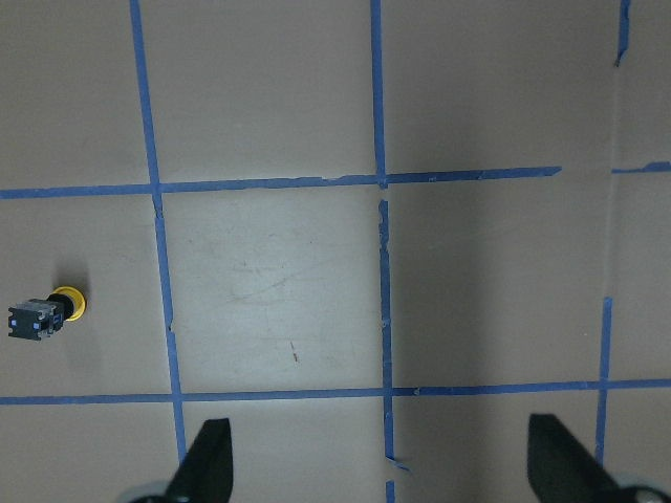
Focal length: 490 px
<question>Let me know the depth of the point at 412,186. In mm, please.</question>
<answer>512 millimetres</answer>
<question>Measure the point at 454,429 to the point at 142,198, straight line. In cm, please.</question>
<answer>43.3 centimetres</answer>
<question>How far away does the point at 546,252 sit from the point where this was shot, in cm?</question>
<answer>52.1 centimetres</answer>
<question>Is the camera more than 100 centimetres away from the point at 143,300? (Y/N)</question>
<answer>N</answer>
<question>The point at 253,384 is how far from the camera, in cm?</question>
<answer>55.5 centimetres</answer>
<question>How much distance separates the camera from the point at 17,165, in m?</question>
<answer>0.517 metres</answer>
